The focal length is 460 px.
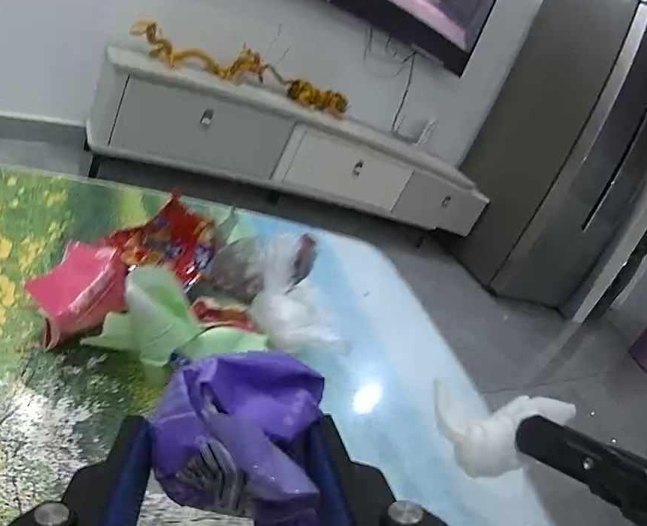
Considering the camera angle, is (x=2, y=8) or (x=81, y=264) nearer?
(x=81, y=264)

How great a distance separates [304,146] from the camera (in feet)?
5.183

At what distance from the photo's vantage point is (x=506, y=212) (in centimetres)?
215.2

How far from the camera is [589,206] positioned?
83.61 inches

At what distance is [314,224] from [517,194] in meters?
1.055

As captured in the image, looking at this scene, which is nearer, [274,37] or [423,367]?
[423,367]

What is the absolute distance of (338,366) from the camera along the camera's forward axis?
0.330 meters

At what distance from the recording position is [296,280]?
0.346 metres

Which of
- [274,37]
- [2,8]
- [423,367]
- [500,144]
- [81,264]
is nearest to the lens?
[81,264]

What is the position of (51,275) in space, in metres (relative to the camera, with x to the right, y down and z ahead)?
(-0.143, 0.005, 0.213)

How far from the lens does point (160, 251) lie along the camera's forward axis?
12.04 inches

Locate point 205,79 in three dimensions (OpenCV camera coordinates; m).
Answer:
(-0.346, -0.582, 1.331)

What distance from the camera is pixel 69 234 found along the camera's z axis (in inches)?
12.00

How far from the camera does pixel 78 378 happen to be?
21.1cm

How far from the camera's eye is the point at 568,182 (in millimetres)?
1916

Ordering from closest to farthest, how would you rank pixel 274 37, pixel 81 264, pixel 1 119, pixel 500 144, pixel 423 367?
1. pixel 81 264
2. pixel 423 367
3. pixel 1 119
4. pixel 274 37
5. pixel 500 144

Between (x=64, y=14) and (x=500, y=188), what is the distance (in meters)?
2.030

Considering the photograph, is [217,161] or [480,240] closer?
[217,161]

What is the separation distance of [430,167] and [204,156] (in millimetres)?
987

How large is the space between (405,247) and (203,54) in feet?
4.060

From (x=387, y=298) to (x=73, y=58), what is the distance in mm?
1399

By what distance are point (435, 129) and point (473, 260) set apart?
2.201 feet

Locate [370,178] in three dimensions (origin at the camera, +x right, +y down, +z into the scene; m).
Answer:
(0.193, -0.334, 1.807)
